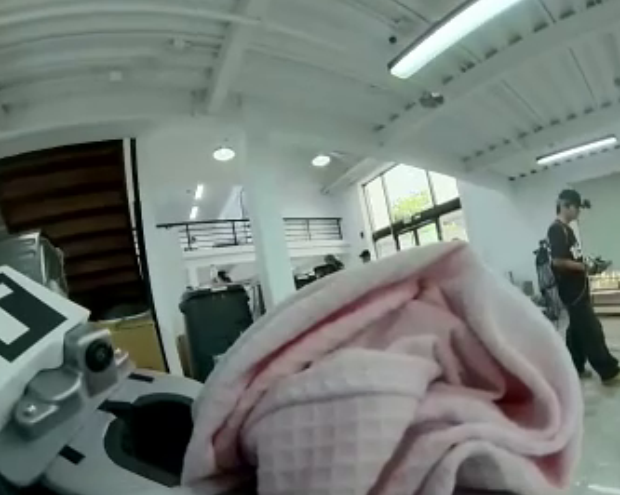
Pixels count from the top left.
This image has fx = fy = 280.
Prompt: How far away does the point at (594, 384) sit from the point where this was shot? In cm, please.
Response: 141 cm.

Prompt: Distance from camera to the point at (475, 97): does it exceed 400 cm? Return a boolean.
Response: False

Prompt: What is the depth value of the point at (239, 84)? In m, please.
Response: 2.29 m.

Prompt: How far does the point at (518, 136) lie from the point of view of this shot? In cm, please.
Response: 344 cm.

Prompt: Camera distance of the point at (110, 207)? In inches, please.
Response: 105 in.

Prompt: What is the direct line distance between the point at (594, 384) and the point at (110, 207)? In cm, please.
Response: 468 cm.

